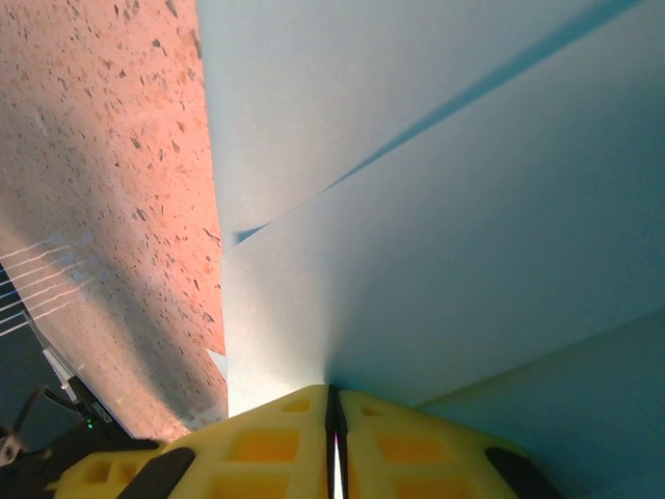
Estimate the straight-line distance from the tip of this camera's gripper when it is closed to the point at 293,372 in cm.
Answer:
1.4

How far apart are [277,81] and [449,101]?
2.9 cm

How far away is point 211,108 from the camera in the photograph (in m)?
0.079

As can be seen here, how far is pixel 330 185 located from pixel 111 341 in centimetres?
23.7

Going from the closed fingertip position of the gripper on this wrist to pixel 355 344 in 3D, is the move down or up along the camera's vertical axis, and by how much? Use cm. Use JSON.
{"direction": "up", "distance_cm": 1.7}

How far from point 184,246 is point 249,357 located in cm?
3.6

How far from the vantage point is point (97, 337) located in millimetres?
278

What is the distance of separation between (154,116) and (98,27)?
0.025m

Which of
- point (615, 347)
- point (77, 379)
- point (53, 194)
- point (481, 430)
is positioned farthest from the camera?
point (77, 379)

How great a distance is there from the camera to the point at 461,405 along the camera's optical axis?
6.7 cm

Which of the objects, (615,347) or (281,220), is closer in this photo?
(615,347)

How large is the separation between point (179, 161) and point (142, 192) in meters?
0.030

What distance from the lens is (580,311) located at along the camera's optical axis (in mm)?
48

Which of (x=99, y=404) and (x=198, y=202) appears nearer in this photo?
(x=198, y=202)

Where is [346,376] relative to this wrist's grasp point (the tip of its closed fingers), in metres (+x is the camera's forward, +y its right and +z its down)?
(-0.008, 0.001, -0.009)

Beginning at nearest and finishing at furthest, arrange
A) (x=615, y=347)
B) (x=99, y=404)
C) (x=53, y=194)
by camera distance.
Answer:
(x=615, y=347), (x=53, y=194), (x=99, y=404)

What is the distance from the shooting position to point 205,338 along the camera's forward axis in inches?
5.36

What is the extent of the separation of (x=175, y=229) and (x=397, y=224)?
76 mm

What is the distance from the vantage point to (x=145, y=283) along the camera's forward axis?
0.153 meters

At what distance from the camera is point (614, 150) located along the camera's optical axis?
39 mm

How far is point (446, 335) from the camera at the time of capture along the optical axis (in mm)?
63

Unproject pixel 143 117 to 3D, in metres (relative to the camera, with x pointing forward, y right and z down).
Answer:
(0.098, -0.046, -0.033)

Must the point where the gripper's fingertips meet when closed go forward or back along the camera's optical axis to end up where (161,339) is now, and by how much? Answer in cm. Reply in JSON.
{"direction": "forward", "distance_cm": 7.9}

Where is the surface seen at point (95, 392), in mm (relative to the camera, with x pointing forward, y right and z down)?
(448, -266, 154)

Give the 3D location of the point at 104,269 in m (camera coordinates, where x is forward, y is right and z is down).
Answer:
(0.186, -0.105, 0.007)

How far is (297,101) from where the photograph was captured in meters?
0.063

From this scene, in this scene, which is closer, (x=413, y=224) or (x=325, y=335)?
(x=413, y=224)
